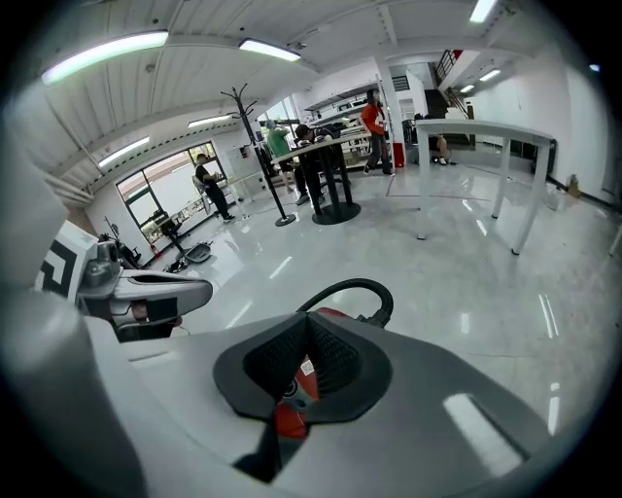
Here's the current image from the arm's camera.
How far does the surface at (x=284, y=309) lie from the point of view of this shot? A rough figure will do.
Answer:
0.8 m
How far does the surface at (x=352, y=189) lie from the point of view of this shot? A rough figure will do.
Answer:
2.1 m
How far does the surface at (x=384, y=223) lie from the point of view of this shot? A rough figure will do.
Answer:
1.1 m
